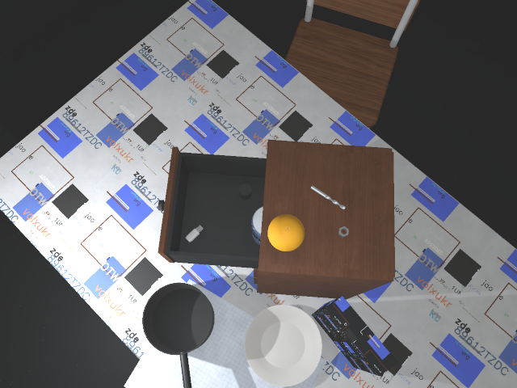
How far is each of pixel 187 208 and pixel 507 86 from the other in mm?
2044

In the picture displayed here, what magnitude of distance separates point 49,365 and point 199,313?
1002 millimetres

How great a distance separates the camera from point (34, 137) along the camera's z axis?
1.598 meters

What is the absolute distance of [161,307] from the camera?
1.428 metres

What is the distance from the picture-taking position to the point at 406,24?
181.9 cm

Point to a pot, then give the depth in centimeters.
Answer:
(178,322), 141.6 centimeters

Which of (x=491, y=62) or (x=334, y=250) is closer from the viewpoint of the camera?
(x=334, y=250)

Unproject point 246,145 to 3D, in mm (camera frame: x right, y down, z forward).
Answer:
(-41, -170, 1595)

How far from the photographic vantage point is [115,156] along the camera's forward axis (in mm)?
1579

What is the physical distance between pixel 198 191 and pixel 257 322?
48.4cm

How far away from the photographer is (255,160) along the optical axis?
1079mm

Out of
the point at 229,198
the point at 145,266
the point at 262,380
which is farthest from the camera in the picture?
the point at 145,266

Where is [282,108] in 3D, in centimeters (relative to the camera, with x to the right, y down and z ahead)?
(8.5, -30.4, 163.7)

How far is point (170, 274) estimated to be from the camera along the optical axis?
1.463 metres

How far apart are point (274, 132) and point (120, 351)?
1194mm

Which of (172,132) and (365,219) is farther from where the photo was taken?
(172,132)

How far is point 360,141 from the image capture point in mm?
1603

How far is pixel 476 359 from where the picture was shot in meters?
1.396
